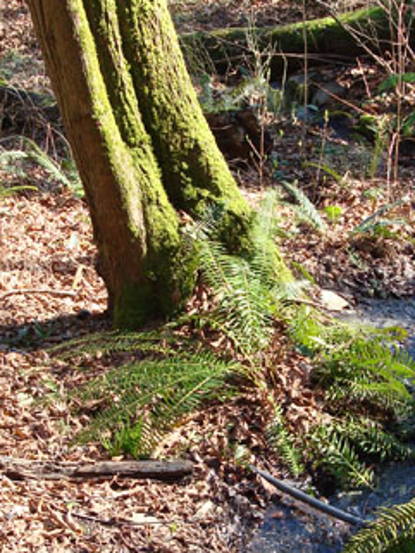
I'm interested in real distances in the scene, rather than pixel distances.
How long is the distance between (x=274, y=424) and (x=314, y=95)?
20.3ft

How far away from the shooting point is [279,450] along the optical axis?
4657mm

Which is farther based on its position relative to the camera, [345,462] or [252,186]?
[252,186]

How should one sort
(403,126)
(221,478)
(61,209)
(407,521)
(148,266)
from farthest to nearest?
1. (403,126)
2. (61,209)
3. (148,266)
4. (221,478)
5. (407,521)

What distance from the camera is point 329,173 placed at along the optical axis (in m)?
8.37

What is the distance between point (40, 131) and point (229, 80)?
8.66ft

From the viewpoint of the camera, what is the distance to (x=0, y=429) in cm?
472

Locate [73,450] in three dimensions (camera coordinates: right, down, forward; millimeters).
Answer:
(-659, 850, 4611)

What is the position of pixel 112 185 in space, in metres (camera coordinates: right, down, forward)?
(-0.52, -0.49, 5.32)

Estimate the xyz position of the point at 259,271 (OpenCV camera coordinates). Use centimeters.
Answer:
(29, -2, 545)

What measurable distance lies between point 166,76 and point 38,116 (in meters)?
3.74

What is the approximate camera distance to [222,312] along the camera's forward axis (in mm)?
5306

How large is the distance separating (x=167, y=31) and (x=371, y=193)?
293cm

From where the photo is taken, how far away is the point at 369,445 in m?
4.75

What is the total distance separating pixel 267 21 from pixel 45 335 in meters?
7.17

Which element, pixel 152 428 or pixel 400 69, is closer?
pixel 152 428

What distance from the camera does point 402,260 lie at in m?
7.06

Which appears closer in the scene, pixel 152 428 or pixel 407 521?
pixel 407 521

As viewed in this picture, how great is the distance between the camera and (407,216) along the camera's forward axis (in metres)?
7.72

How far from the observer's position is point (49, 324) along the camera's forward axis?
583cm

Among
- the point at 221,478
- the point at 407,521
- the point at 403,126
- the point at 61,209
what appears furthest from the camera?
the point at 403,126

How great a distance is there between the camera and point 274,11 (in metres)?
12.2

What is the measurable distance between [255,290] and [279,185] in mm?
3094
